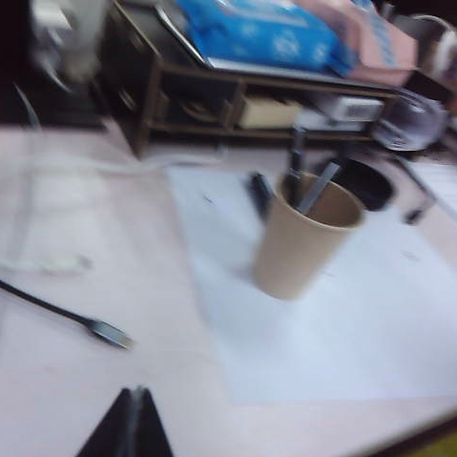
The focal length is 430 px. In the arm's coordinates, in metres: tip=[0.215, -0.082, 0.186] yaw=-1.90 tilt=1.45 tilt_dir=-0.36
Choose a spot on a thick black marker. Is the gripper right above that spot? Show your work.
Thick black marker: at (259, 190)
Where the gripper would land: below the image
Error right in the image ≈ 0.137 m
Error up in the image ≈ 0.380 m
Image right, in the arm's axes = (cos(yaw), sin(yaw)) = (cos(-1.90), sin(-1.90)) = (-0.323, -0.946)
Image up, in the arm's axes = (-sin(yaw), cos(yaw)) = (0.946, -0.323)
Move = error right × image right + error up × image up = 0.137 × (-0.323, -0.946) + 0.380 × (0.946, -0.323) = (0.315, -0.252) m
Goal = tip + move = (0.215, -0.082) + (0.315, -0.252) = (0.530, -0.334) m
Length of the move = √(0.315² + (-0.252)²) = 0.403 m
Lined up (within 0.02 m)? 0.403 ≥ 0.02, so no
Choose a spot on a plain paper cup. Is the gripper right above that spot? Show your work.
Plain paper cup: at (305, 238)
Where the gripper would land: below the image
Error right in the image ≈ 0.129 m
Error up in the image ≈ 0.212 m
Image right, in the arm's axes = (cos(yaw), sin(yaw)) = (cos(-1.90), sin(-1.90)) = (-0.323, -0.946)
Image up, in the arm's axes = (-sin(yaw), cos(yaw)) = (0.946, -0.323)
Move = error right × image right + error up × image up = 0.129 × (-0.323, -0.946) + 0.212 × (0.946, -0.323) = (0.159, -0.191) m
Goal = tip + move = (0.215, -0.082) + (0.159, -0.191) = (0.374, -0.273) m
Length of the move = √(0.159² + (-0.191)²) = 0.249 m
Lined up (within 0.02 m)? 0.249 ≥ 0.02, so no
